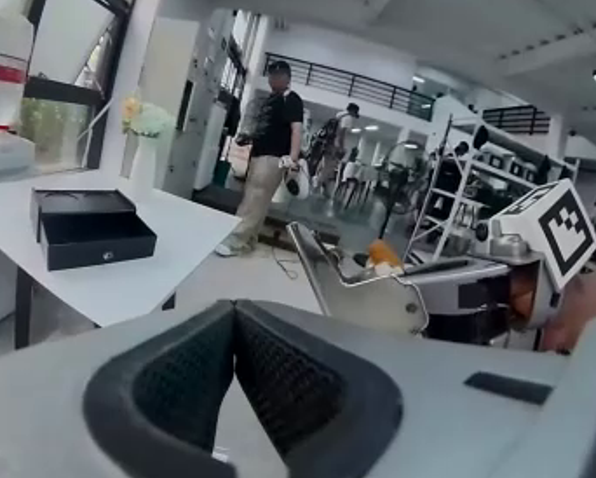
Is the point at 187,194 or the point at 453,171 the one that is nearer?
the point at 187,194

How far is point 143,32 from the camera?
145.1cm

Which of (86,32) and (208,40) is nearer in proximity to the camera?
(86,32)

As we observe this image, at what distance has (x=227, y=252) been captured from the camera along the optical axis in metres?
2.294

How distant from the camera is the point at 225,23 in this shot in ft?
9.875

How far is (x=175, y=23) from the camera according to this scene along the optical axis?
1.464 metres

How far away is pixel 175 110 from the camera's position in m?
1.718

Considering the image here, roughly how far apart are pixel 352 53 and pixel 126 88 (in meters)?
4.296

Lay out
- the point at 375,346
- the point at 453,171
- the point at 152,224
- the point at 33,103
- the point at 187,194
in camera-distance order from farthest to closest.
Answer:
the point at 453,171, the point at 187,194, the point at 33,103, the point at 152,224, the point at 375,346

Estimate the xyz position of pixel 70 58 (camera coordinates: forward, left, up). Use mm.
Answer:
(1141, 1628, 1266)

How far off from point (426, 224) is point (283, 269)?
7.384 feet

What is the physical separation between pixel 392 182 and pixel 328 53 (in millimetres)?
3058

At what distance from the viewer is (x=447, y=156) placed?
320.1cm

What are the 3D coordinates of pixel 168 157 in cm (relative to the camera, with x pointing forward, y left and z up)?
(184.7, 102.5, 62.4)

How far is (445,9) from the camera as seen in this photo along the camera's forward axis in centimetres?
212.8

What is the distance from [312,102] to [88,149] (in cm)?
385.5

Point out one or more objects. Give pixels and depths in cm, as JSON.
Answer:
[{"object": "black box", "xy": [93, 229], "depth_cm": 50.8}]

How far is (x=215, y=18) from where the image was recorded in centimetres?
259.6
